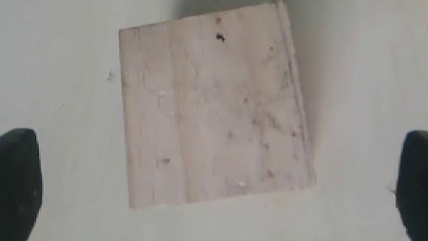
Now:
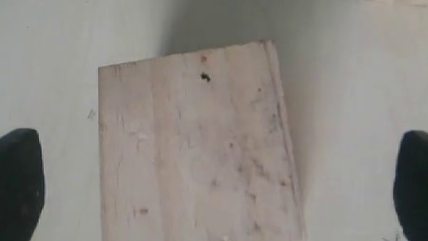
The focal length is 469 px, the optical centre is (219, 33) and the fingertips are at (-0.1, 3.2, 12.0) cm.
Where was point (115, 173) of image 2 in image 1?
[139, 127]
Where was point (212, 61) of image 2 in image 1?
[226, 22]
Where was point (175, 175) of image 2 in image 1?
[194, 128]
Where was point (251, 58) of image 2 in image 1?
[263, 18]
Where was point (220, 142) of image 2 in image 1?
[235, 97]
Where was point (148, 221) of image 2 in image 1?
[170, 170]
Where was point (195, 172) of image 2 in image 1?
[213, 125]
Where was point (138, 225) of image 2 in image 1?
[161, 173]
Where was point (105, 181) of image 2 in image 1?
[129, 133]
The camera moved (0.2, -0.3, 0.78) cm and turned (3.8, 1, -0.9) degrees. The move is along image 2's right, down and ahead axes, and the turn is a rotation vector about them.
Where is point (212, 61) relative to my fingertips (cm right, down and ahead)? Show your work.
Match in image 1: (226, 22)
Lens distortion: small
Without the rotation = (226, 22) rotated by (-3.8, -1, 0.9) degrees = (218, 53)
Shift in y = 53 - 61 = -8 px, too small to triangulate
Depth by eye ≈ 13.8 cm
Right of the camera = (x - centre x) × depth / focal length = (212 - 219) × 13.8 / 469 = -0.2 cm
Down from the camera = (y - centre y) × depth / focal length = (61 - 33) × 13.8 / 469 = 0.8 cm
Offset = (right, down, depth) - fingertips = (-0.2, 0.8, 13.8) - (-0.1, 3.2, 12.0) = (-0.1, -2.4, 1.8) cm
Between the fingers? no
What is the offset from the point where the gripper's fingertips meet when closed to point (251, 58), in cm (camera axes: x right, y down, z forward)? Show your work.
Match in image 1: (263, 18)
Lens distortion: small
Without the rotation = (263, 18) rotated by (-3.8, -1, 0.9) degrees = (255, 50)
Shift in y = 50 - 58 = -8 px, too small to triangulate
Depth by eye ≈ 13.7 cm
Right of the camera = (x - centre x) × depth / focal length = (251 - 219) × 13.7 / 469 = 0.9 cm
Down from the camera = (y - centre y) × depth / focal length = (58 - 33) × 13.7 / 469 = 0.7 cm
Offset = (right, down, depth) - fingertips = (0.9, 0.7, 13.7) - (-0.1, 3.2, 12.0) = (1.0, -2.5, 1.7) cm
Between the fingers? no
